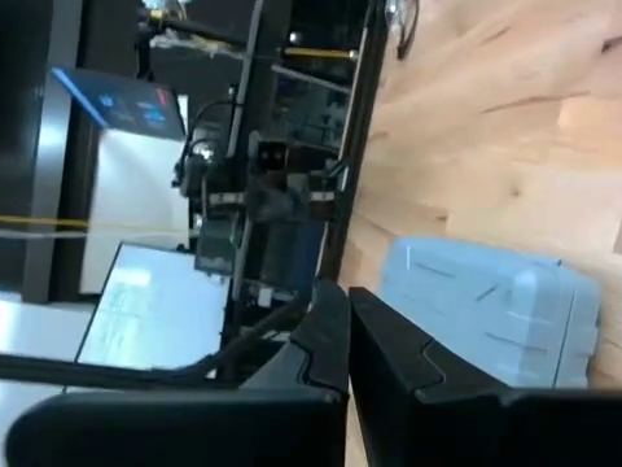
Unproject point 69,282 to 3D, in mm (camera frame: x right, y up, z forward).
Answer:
(-1644, -331, 2855)

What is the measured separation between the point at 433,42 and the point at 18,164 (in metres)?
3.057

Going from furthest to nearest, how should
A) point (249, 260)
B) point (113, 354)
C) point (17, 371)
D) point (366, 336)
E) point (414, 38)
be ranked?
point (113, 354), point (249, 260), point (17, 371), point (414, 38), point (366, 336)

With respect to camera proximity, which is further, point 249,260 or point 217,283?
point 217,283

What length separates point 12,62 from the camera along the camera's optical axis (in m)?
2.696

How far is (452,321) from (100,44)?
321.2 centimetres

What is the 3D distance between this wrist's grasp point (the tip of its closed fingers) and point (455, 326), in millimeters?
166

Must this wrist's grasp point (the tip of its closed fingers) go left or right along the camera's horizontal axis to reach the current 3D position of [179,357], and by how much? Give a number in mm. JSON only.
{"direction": "left", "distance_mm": 811}

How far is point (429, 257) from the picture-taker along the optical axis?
297 millimetres

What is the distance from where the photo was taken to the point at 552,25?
290 mm

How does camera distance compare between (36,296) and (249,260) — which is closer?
(249,260)

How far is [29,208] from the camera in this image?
109.01 inches

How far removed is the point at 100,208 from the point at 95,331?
30.97 inches

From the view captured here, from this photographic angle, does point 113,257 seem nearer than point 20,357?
No

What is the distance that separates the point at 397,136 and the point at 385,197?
8.2cm

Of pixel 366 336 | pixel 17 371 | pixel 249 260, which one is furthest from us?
pixel 249 260

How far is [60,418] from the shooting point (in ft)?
0.114

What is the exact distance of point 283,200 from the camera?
0.516m

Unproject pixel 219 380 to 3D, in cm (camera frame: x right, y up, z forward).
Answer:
(-16.2, -26.1, 74.5)

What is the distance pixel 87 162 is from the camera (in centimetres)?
276.4

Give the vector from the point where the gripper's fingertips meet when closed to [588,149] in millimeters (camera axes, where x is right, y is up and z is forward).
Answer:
(149, 67, 131)

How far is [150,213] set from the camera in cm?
277.6

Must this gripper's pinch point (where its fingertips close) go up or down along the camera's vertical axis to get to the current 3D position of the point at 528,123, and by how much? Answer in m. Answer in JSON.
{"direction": "up", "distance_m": 0.097}

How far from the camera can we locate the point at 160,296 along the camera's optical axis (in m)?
2.643

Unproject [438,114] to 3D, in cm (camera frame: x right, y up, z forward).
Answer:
(13.5, 12.6, 44.6)

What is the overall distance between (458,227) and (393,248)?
2.33 inches

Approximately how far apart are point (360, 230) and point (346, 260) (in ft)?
0.246
